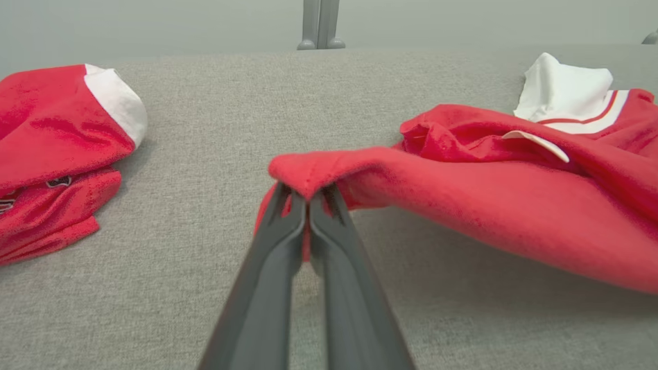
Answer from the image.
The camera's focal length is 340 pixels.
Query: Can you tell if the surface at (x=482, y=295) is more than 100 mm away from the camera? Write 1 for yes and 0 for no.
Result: 1
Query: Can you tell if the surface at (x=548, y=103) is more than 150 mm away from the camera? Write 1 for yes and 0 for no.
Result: 1
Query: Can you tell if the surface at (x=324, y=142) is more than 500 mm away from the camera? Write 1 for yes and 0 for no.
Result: 0
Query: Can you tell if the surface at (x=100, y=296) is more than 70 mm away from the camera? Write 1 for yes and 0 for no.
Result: 1
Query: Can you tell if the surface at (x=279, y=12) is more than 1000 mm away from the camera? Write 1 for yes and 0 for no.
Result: 0
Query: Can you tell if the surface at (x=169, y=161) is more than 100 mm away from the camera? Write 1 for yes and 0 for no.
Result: 1
